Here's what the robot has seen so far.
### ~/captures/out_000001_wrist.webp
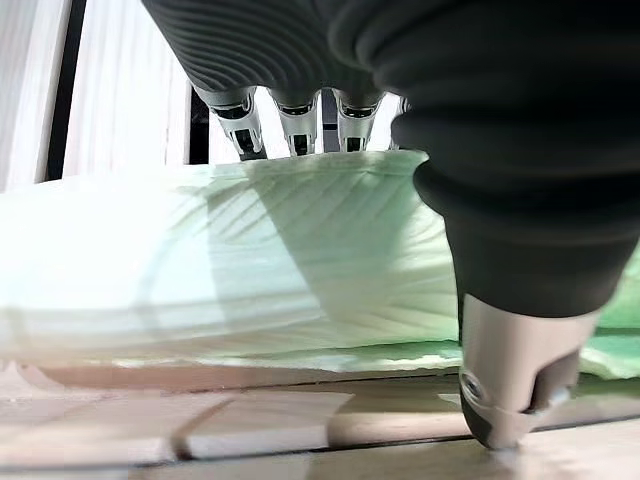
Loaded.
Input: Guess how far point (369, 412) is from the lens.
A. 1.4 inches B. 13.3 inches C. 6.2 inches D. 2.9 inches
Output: D.
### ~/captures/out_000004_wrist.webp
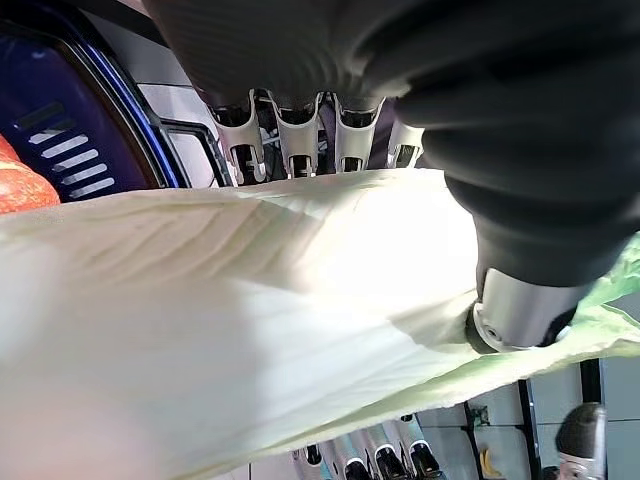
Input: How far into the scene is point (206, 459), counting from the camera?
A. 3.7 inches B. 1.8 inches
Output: A.
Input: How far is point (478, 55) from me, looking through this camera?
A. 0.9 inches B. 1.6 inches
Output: B.
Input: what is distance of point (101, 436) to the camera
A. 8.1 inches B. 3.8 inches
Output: B.
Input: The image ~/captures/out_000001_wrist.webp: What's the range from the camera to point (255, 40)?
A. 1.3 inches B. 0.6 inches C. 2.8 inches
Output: C.
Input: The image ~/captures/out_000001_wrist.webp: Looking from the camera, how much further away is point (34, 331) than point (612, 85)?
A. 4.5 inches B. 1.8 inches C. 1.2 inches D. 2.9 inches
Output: D.
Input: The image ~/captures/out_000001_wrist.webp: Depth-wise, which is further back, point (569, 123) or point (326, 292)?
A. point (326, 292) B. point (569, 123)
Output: A.
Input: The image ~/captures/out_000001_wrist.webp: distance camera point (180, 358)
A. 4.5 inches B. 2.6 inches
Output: A.
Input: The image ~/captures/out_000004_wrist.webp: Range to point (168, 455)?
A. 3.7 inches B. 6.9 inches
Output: A.
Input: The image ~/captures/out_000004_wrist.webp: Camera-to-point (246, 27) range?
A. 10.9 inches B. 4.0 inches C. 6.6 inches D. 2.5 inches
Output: D.
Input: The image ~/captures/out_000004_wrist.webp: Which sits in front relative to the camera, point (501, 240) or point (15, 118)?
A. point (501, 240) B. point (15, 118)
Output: A.
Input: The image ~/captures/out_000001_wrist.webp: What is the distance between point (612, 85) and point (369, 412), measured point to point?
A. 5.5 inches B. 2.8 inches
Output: B.
